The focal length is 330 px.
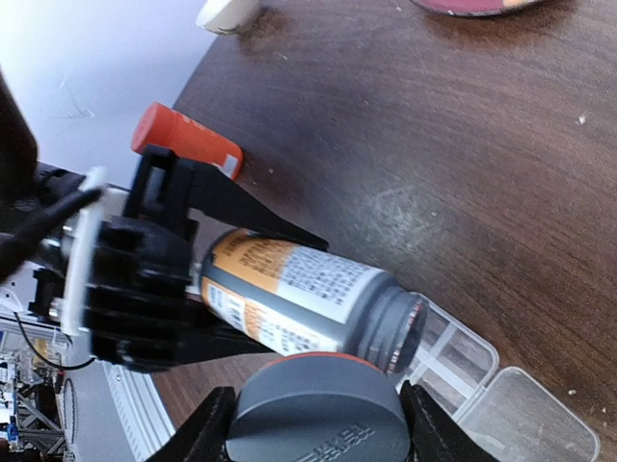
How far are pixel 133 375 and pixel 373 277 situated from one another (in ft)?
1.32

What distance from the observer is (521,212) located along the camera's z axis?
6.13 inches

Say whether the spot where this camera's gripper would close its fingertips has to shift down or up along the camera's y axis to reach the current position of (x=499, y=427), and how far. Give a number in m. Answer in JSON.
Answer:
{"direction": "down", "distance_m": 0.049}

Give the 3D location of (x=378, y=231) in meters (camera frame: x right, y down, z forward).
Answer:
(0.042, 0.002, 0.210)

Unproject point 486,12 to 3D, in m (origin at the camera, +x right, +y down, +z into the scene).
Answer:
(0.128, -0.160, 0.182)

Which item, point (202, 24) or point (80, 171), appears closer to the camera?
point (202, 24)

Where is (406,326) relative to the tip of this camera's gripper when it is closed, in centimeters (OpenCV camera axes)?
(3.2, -1.9, 1.9)

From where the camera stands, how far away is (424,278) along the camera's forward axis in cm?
18.2

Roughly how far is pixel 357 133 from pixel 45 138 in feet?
1.89

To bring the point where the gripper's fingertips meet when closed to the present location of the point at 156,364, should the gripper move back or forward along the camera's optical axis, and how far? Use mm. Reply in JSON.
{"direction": "back", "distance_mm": 26}

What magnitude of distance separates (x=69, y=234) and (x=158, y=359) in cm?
10.5

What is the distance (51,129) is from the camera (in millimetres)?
450

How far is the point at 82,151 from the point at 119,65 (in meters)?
0.18

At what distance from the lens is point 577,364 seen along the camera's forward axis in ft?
0.38

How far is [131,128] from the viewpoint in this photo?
0.55 metres

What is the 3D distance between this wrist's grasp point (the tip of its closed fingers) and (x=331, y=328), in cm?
2.9

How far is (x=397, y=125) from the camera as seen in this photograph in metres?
0.22

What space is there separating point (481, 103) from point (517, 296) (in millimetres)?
125

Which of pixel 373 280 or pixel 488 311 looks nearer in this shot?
pixel 373 280

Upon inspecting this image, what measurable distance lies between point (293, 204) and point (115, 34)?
51.4 cm

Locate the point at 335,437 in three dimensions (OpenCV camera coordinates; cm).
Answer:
(0.6, 5.3, 7.1)

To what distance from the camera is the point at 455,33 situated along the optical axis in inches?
8.32

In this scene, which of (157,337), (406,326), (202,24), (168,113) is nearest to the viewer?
(157,337)

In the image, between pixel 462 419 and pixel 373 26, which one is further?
pixel 373 26

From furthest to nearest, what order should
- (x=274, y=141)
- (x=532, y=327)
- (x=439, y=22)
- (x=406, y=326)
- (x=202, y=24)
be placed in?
(x=202, y=24), (x=274, y=141), (x=439, y=22), (x=532, y=327), (x=406, y=326)

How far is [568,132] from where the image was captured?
145mm

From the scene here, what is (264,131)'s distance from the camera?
0.32m
